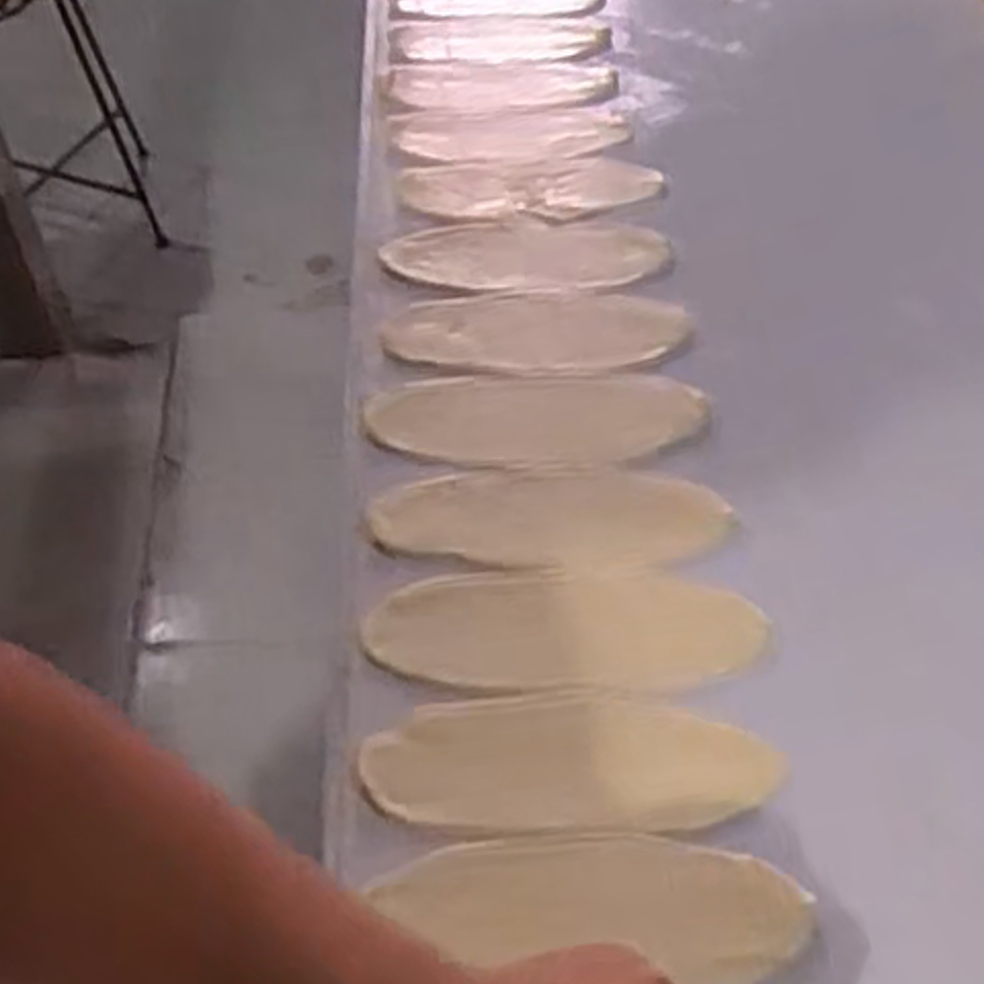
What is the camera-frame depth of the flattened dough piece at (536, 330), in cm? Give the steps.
Edges: (379, 335), (691, 331)
Actual span parallel to the image plane ~ 20.3 cm
Span in the image = sqrt((691 - 379)**2 + (335 - 331)**2) = 312 px
Focal length ~ 1350 px
Distance = focal length * actual span / span in the image = 1350 * 20.3 / 312 = 87.8 cm
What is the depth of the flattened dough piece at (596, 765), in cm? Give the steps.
Edges: (356, 770), (784, 765)
Actual span parallel to the image plane ~ 20.5 cm
Span in the image = sqrt((784 - 356)**2 + (770 - 765)**2) = 428 px
Distance = focal length * actual span / span in the image = 1350 * 20.5 / 428 = 64.7 cm
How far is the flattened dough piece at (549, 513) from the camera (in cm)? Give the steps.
Edges: (367, 520), (734, 520)
Actual span parallel to the image plane ~ 20.7 cm
Span in the image = 734 - 367 = 367 px
Distance = focal length * actual span / span in the image = 1350 * 20.7 / 367 = 76.1 cm
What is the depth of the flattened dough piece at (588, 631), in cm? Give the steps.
Edges: (359, 631), (768, 631)
Actual span parallel to the image plane ~ 21.3 cm
Span in the image = 768 - 359 = 409 px
Distance = focal length * actual span / span in the image = 1350 * 21.3 / 409 = 70.3 cm
